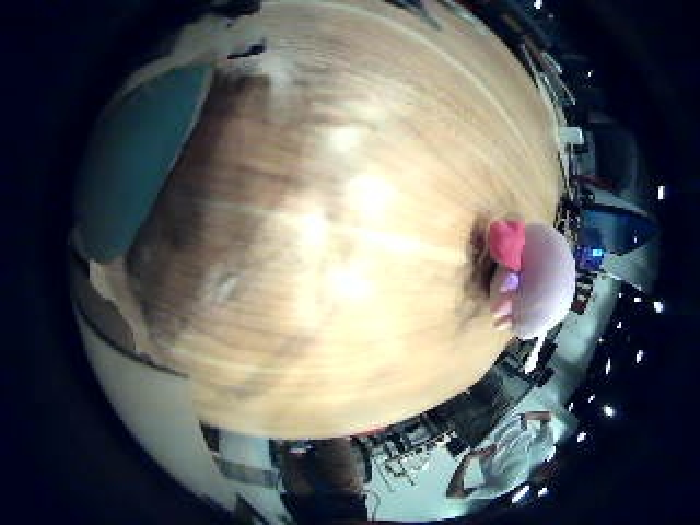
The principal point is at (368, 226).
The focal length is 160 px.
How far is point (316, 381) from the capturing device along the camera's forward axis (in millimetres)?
103

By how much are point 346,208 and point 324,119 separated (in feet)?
0.151

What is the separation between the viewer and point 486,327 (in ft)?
0.595

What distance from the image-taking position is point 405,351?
0.414ft

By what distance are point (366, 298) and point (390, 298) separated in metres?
0.017

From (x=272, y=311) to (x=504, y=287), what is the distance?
15.0cm

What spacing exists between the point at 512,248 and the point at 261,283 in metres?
0.162

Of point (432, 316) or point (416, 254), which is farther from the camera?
point (432, 316)

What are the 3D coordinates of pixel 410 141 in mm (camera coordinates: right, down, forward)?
(26, -58, 83)

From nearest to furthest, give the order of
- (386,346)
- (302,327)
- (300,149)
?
1. (300,149)
2. (302,327)
3. (386,346)

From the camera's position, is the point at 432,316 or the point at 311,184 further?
the point at 432,316

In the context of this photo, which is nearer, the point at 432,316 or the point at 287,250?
the point at 287,250

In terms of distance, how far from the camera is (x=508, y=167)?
0.120 meters

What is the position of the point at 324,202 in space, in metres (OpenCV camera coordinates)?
(-0.019, -0.019, 0.077)

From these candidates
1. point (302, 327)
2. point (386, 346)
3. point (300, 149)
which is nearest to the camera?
point (300, 149)

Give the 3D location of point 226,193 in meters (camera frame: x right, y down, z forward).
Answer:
(-0.064, -0.023, 0.060)

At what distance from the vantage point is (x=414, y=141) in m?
0.083

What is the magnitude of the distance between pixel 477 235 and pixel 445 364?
0.167 meters

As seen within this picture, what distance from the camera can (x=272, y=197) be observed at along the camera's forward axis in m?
0.068

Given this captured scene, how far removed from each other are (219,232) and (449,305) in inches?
6.65

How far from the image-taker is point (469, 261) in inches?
4.89

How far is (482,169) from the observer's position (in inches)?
4.21

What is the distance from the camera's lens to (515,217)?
142 millimetres
